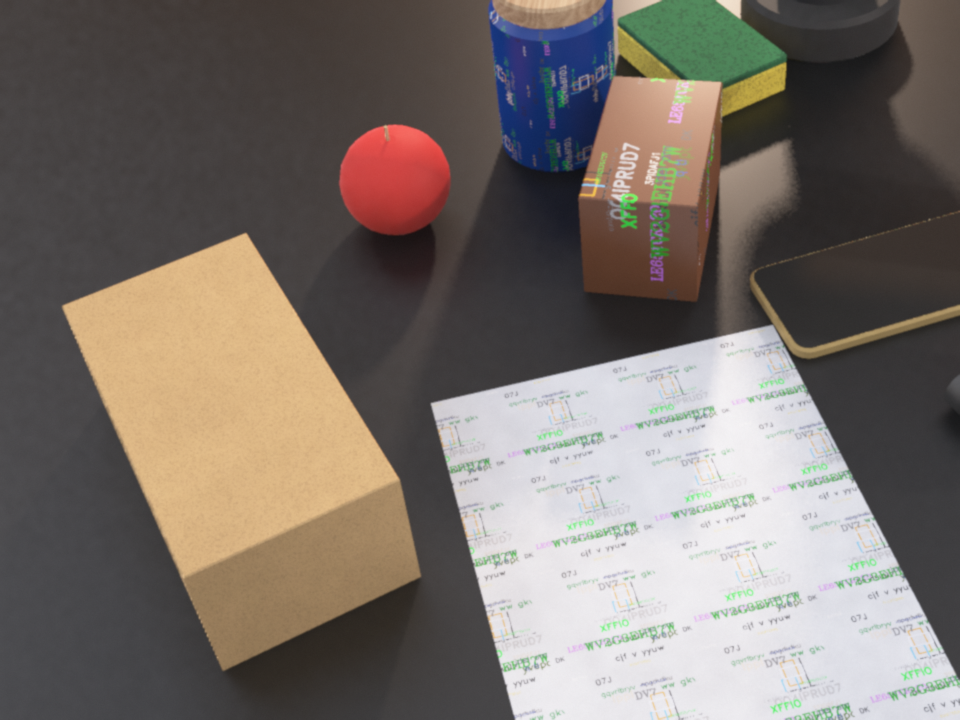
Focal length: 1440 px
Taking the box at [651, 188] as the reference, the sponge at [702, 49] is farther away by 16.9 cm.
Looking through the camera, point [674, 98] is about 89.5 cm away.
The estimated depth of point [879, 337] from the camera is 84.1 cm.
Point [328, 357] sits 87.8 cm from the camera.
Straight-line distance, the sponge at [702, 49] to the box at [651, 188]: 21.3 cm.
